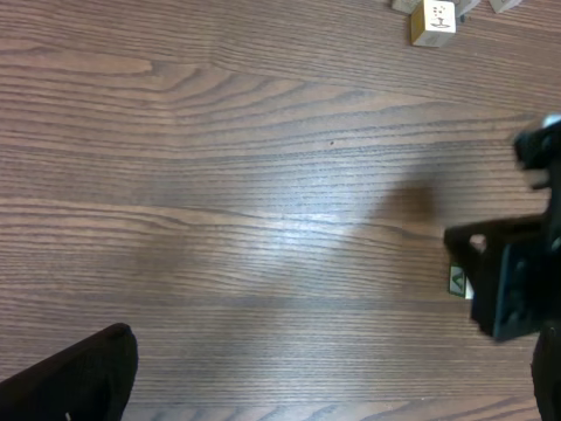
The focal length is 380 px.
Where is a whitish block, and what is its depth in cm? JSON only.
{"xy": [433, 18], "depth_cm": 34.2}
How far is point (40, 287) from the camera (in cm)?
28.7
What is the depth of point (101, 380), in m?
0.077
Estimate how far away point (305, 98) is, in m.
0.342
